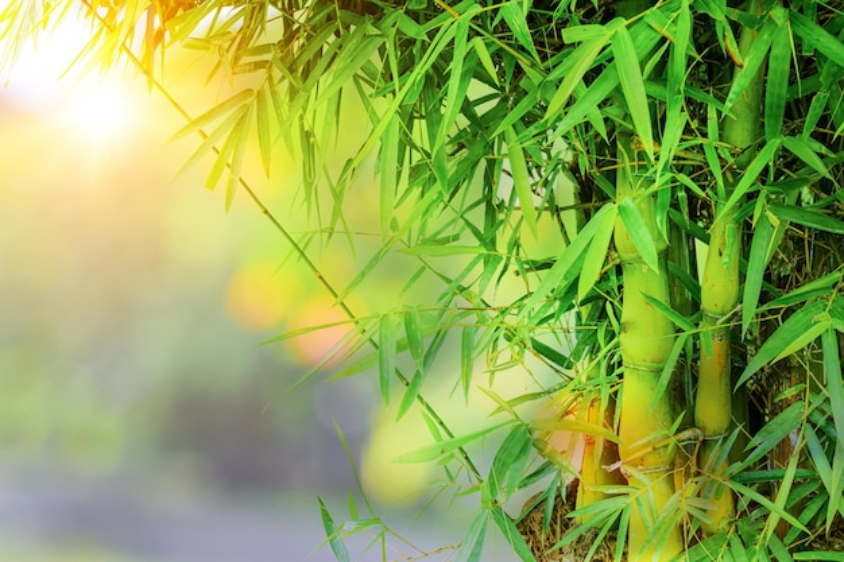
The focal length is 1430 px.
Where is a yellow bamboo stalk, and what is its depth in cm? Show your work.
Pixel: (716, 363)
Endpoints: (711, 533), (724, 214)
Size in the image = √((724 - 711)² + (533 - 214)²) = 319 px
Real size ≈ 41.2 cm
Depth = focal length × real size / size in the image = 1430 × 41.2 / 319 = 184.7 cm
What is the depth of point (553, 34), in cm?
197.6
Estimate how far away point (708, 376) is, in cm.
186.2
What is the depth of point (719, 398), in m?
1.865
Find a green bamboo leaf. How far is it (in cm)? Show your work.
Pixel: (456, 78)
Endpoints: (441, 147), (473, 6)
Size in the image = √((473 - 441)² + (147 - 6)²) = 145 px
Real size ≈ 17.6 cm
Depth = focal length × real size / size in the image = 1430 × 17.6 / 145 = 173.6 cm
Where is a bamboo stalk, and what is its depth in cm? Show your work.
Pixel: (596, 446)
Endpoints: (585, 522), (597, 365)
Size in the image = √((597 - 585)² + (522 - 365)²) = 157 px
Real size ≈ 22.4 cm
Depth = focal length × real size / size in the image = 1430 × 22.4 / 157 = 204.0 cm
